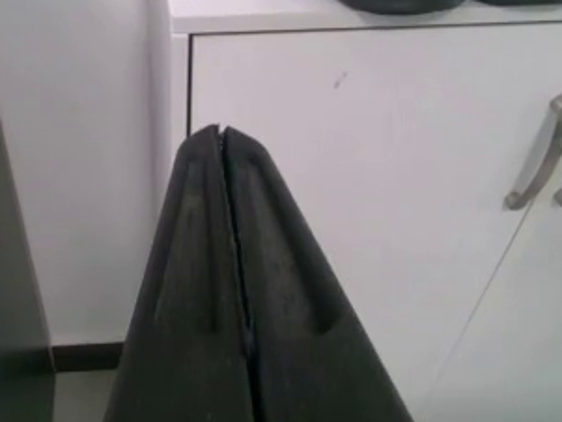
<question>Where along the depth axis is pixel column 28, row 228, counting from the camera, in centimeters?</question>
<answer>The depth is 63.3 centimeters.</answer>
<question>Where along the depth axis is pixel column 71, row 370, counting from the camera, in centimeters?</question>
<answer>The depth is 77.2 centimeters.</answer>
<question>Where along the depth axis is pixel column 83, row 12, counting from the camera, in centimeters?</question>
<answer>The depth is 48.5 centimeters.</answer>
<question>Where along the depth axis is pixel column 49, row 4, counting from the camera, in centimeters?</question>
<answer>The depth is 47.5 centimeters.</answer>
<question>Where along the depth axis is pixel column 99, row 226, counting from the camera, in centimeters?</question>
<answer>The depth is 65.1 centimeters.</answer>
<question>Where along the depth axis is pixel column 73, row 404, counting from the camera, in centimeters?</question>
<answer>The depth is 73.5 centimeters.</answer>
